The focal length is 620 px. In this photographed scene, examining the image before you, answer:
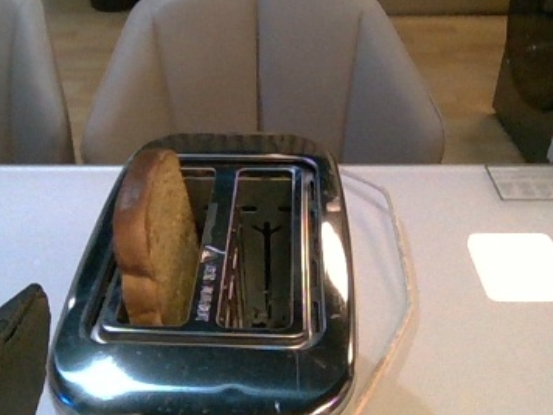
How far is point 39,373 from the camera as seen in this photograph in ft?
0.32

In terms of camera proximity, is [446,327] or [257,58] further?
[257,58]

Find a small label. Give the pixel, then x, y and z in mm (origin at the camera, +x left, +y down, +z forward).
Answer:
(552,182), at (-326, -30, 742)

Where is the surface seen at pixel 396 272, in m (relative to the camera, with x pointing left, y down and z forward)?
(-0.117, 0.063, 0.614)

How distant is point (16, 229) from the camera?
676 millimetres

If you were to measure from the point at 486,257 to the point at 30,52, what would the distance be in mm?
669

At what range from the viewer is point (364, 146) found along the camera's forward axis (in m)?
0.90

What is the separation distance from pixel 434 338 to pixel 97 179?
17.62 inches

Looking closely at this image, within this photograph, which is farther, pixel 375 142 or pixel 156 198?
pixel 375 142

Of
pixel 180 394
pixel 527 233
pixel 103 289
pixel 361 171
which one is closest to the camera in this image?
pixel 180 394

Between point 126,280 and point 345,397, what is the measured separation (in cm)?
12.2

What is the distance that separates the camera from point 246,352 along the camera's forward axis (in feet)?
0.95

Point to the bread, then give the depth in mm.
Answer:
(156,235), 328 mm

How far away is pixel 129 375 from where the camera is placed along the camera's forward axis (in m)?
0.28

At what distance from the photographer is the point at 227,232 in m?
0.37

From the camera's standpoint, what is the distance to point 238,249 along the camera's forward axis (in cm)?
39.3

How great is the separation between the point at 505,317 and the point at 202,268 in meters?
0.34

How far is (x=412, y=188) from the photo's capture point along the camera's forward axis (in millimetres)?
737

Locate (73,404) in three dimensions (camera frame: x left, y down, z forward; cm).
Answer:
(9.0, 8.8, 27.6)
